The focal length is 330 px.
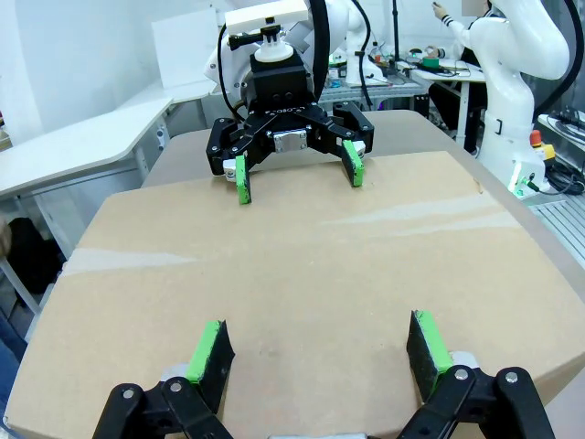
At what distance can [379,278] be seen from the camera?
184 mm

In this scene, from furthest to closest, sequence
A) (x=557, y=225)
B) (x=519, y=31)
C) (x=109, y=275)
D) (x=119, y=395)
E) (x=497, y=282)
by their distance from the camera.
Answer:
1. (x=557, y=225)
2. (x=519, y=31)
3. (x=109, y=275)
4. (x=497, y=282)
5. (x=119, y=395)

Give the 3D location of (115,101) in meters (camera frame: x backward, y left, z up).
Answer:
(-1.969, 1.229, 0.851)

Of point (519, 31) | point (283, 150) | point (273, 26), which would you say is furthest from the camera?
point (519, 31)

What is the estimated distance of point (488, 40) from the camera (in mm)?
540

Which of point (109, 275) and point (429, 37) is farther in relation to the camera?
point (429, 37)

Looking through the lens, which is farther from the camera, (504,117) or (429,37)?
(429,37)

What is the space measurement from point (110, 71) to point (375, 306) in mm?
2402

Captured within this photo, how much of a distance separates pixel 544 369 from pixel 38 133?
185.4 centimetres

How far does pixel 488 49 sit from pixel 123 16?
8.419 feet

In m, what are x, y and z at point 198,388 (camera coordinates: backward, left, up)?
(-0.098, 0.031, -0.054)

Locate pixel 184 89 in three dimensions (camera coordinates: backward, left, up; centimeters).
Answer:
(-168.9, 60.8, 76.0)

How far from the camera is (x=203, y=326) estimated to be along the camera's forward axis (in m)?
0.16

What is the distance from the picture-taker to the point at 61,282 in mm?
200

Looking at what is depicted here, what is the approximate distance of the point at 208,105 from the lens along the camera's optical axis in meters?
2.82

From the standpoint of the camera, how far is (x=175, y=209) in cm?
26.5

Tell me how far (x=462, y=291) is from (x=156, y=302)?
0.578 feet

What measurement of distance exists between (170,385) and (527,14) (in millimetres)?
731

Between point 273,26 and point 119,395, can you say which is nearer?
point 119,395

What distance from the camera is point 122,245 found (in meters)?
0.23

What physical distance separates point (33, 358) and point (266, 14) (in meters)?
0.31

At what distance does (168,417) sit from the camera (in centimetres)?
8.5

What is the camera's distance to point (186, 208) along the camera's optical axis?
0.875 ft
